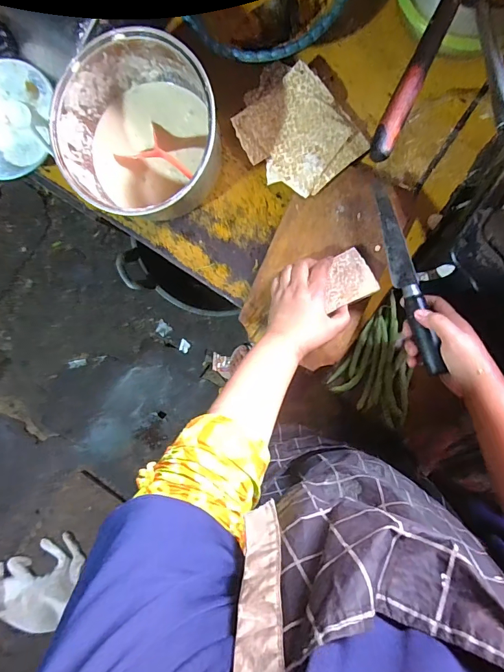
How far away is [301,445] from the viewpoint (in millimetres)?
578

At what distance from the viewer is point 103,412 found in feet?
4.120

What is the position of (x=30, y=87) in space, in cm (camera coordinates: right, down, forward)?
(-31.7, -35.5, 55.5)

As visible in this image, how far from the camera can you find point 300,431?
63.5 centimetres

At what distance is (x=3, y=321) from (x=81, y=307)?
0.279m

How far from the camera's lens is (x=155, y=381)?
1.260m

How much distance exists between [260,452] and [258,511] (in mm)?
81

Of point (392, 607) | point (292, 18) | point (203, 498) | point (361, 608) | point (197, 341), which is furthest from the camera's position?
point (197, 341)

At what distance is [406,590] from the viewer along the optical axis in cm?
22.3

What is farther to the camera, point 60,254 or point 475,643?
point 60,254

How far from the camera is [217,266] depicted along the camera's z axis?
566mm

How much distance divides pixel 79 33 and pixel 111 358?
3.136ft

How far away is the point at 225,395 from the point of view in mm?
406

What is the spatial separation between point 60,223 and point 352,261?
3.487ft

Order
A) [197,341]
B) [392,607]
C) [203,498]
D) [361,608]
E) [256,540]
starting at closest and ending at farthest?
[361,608]
[392,607]
[256,540]
[203,498]
[197,341]

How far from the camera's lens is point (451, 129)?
517 mm

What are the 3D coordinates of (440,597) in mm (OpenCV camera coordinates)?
(106, 147, 218)

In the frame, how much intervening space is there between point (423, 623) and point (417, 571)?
2.5 cm

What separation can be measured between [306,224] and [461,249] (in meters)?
0.196

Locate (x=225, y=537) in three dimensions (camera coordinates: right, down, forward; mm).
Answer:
(-20, 155, 299)

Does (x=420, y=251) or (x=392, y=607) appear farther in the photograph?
(x=420, y=251)

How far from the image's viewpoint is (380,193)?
491mm

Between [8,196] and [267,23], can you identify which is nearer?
[267,23]
